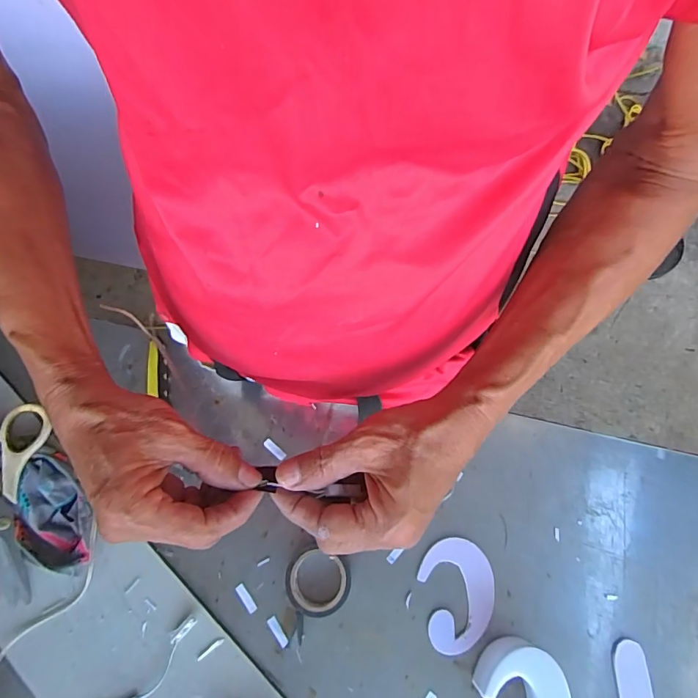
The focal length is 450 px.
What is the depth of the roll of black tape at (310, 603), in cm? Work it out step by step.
Edge pixels: (315, 547), (315, 617)
True span ≈ 6.1 cm
Apparent span = 617 − 547 = 70 px
Depth = focal length × true span ÷ apparent span = 450 × 6.1 ÷ 70 = 39.2 cm
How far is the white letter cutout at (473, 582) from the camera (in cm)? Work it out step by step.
Edge pixels: (445, 537), (467, 651)
True span ≈ 10.2 cm
Apparent span = √((467 − 445)² + (651 − 537)²) = 116 px
Depth = focal length × true span ÷ apparent span = 450 × 10.2 ÷ 116 = 39.6 cm
